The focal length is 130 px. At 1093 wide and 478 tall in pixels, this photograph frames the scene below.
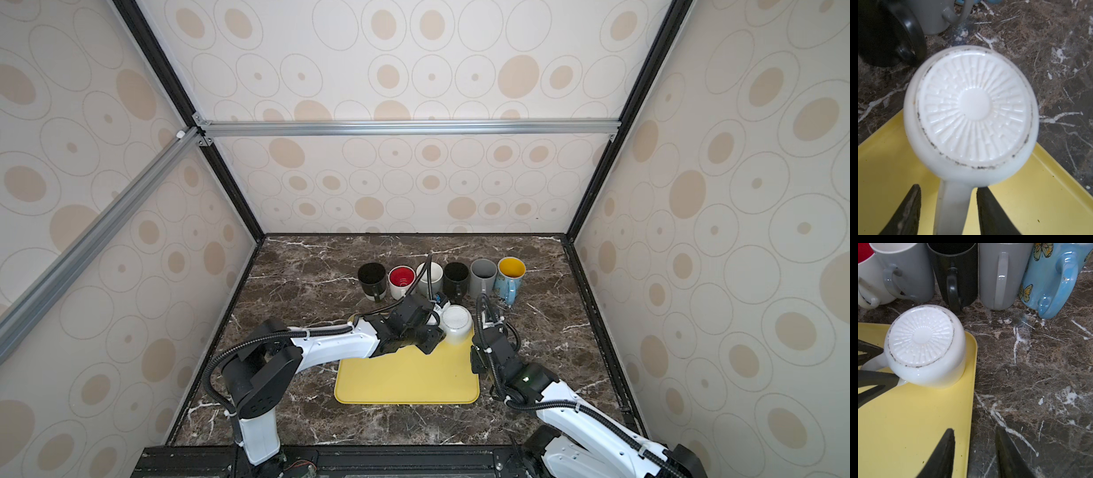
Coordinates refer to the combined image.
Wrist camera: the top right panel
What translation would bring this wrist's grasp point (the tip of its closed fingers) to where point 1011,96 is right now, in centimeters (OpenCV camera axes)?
(4.2, -6.4, 0.0)

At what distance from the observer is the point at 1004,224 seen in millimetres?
63

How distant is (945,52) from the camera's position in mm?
86

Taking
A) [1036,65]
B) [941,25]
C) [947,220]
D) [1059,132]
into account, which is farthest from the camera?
[1036,65]

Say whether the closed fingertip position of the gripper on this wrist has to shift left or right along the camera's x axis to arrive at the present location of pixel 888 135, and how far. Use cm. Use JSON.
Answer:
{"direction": "left", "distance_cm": 8.1}

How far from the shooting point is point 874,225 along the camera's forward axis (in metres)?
0.115

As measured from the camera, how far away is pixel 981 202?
85 millimetres

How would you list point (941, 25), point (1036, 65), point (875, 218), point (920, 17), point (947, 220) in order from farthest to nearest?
point (1036, 65), point (941, 25), point (920, 17), point (875, 218), point (947, 220)

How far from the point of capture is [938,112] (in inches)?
2.97

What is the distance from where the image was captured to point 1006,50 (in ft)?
0.733

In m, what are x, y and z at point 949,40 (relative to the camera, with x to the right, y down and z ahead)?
(-0.041, -0.112, 0.200)

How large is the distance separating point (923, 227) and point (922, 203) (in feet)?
0.071

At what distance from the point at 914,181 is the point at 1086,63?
0.313m

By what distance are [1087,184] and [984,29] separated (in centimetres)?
25.0

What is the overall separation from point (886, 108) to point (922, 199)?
0.362 ft

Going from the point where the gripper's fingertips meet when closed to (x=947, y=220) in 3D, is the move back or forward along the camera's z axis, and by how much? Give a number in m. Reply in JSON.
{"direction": "back", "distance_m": 0.018}

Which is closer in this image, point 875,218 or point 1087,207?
point 875,218

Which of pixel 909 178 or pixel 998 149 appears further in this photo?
pixel 909 178

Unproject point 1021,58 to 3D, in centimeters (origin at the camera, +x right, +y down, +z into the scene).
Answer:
(6.9, -8.8, 22.7)

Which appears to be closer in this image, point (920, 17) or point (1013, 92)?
point (1013, 92)

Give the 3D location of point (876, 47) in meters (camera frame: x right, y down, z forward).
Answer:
(-0.111, -0.075, 0.129)

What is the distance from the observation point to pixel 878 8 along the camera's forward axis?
10.0 cm

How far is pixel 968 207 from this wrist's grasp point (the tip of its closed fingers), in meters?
0.021

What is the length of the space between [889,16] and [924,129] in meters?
0.111

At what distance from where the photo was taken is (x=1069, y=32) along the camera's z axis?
270 millimetres

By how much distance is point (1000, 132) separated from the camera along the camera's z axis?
0.084m

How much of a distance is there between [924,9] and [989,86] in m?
0.146
